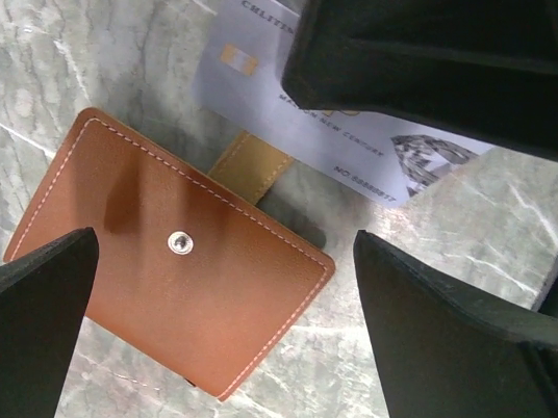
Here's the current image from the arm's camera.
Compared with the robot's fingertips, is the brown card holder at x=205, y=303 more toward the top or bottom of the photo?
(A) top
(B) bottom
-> B
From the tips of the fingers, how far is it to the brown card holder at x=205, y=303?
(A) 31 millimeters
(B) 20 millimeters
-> A
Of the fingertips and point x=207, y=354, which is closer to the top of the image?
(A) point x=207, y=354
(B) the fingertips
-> B
